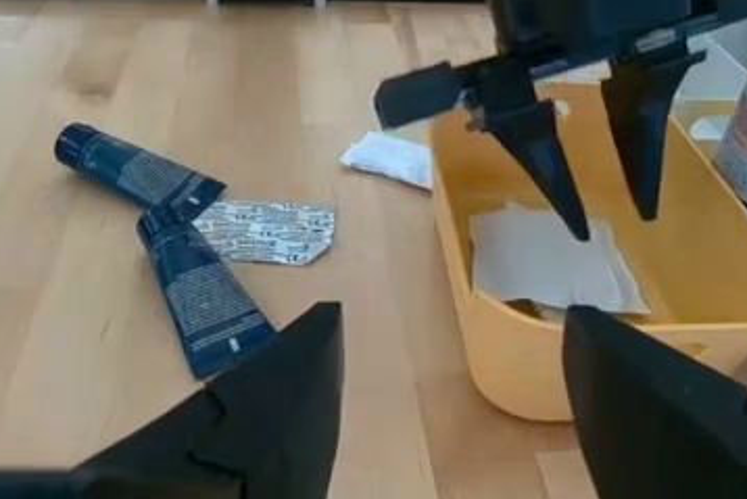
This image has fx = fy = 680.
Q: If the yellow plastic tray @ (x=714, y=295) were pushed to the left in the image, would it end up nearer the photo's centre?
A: Yes
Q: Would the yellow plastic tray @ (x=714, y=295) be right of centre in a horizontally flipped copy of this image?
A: No
